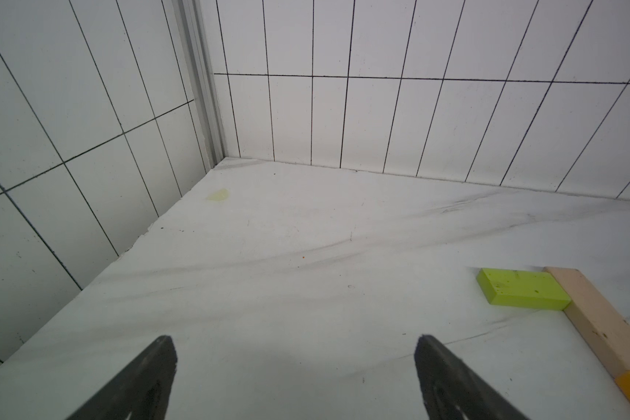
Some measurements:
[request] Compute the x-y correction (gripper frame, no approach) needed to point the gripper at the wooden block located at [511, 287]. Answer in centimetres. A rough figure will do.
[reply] Right 20 cm, down 7 cm
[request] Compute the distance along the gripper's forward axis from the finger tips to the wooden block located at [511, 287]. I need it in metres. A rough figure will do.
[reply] 0.10 m
